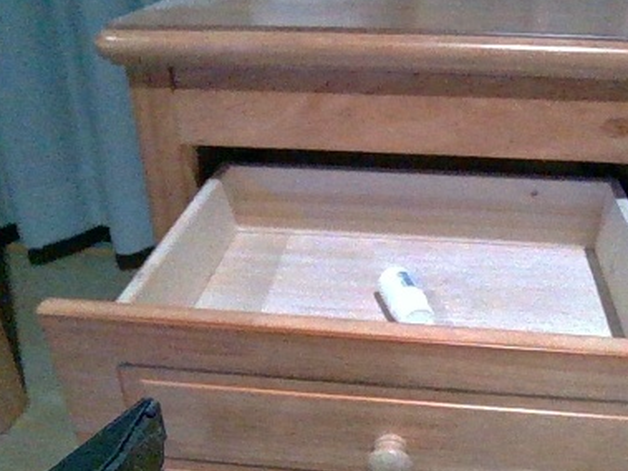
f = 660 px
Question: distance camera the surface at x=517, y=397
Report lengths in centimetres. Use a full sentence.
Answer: Seen from the camera, the surface at x=517, y=397 lies at a depth of 29.9 cm.

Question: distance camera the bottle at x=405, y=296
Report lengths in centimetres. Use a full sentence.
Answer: Seen from the camera, the bottle at x=405, y=296 lies at a depth of 44.0 cm.

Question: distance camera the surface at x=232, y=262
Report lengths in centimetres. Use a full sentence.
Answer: Seen from the camera, the surface at x=232, y=262 lies at a depth of 53.2 cm.

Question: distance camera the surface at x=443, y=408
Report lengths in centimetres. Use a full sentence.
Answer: Seen from the camera, the surface at x=443, y=408 lies at a depth of 30.9 cm.

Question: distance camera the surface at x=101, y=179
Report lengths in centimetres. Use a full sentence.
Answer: Seen from the camera, the surface at x=101, y=179 lies at a depth of 110.5 cm.

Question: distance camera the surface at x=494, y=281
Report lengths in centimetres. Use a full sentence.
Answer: Seen from the camera, the surface at x=494, y=281 lies at a depth of 49.2 cm.

